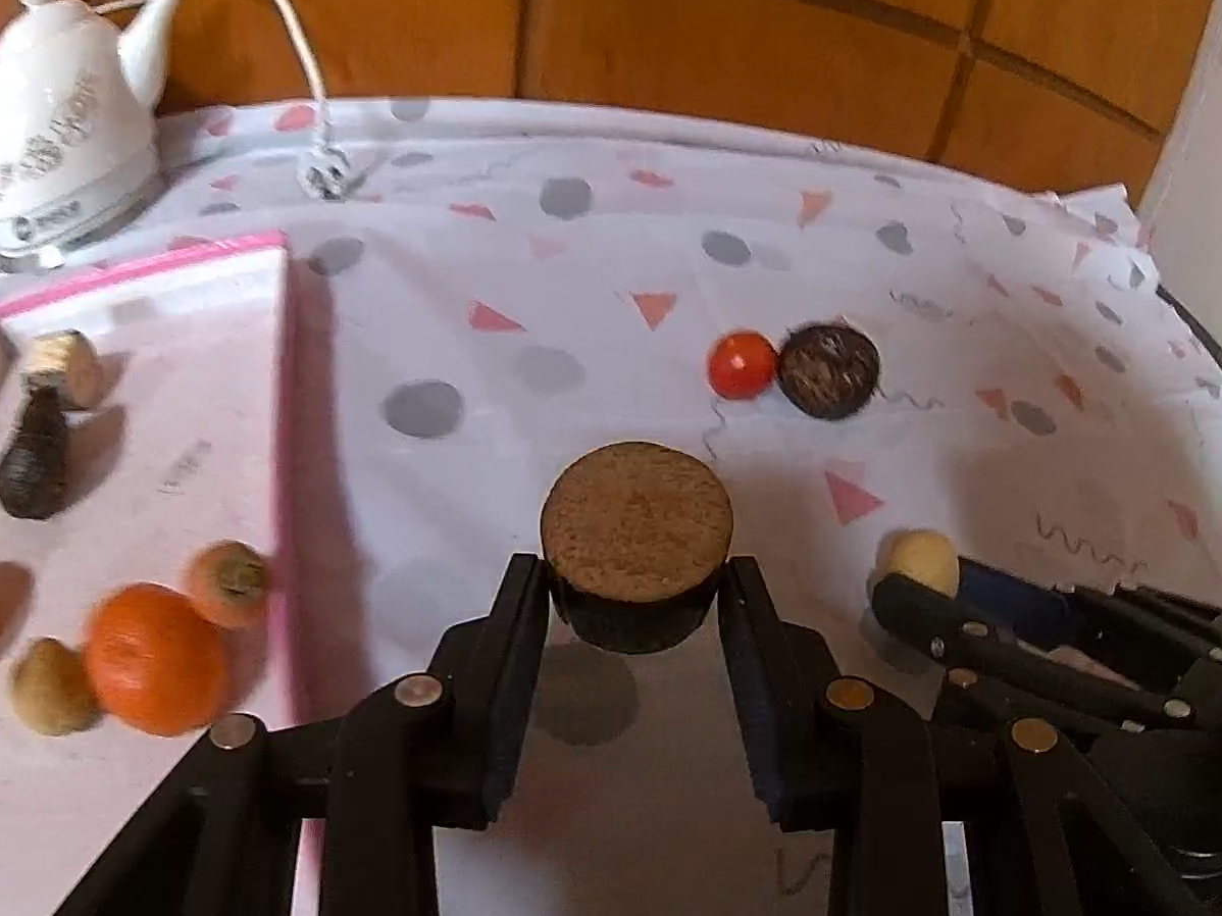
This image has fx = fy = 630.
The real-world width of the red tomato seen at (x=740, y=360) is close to three centimetres.
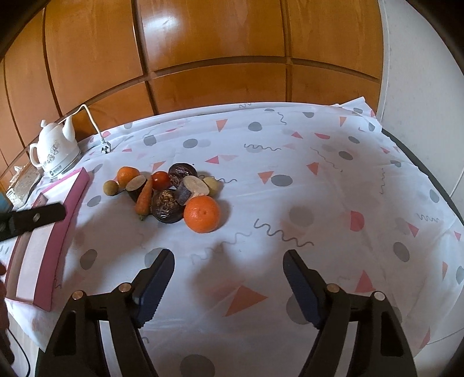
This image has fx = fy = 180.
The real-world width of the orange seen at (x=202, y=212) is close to four centimetres.
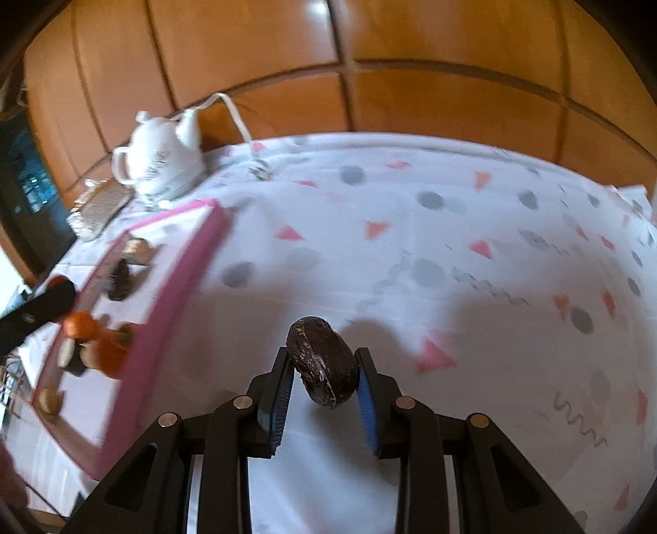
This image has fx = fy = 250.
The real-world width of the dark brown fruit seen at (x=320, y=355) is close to two centimetres.
